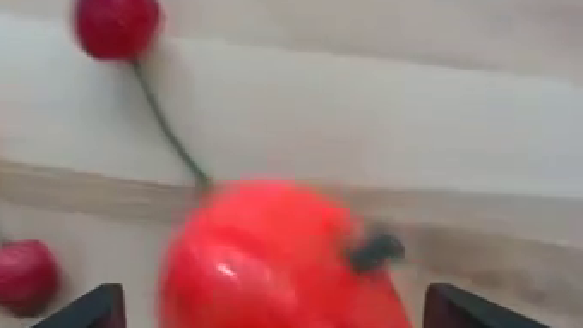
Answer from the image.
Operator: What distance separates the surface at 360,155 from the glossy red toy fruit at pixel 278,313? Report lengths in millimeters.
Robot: ~61 millimeters
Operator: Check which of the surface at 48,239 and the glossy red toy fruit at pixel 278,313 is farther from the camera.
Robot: the surface at 48,239
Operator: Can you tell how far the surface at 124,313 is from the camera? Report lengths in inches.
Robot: ~3.9 inches
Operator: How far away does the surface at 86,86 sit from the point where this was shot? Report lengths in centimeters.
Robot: ~16.6 centimeters
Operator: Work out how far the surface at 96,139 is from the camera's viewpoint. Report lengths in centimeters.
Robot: ~16.4 centimeters
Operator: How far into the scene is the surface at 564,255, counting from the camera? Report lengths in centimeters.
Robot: ~15.7 centimeters
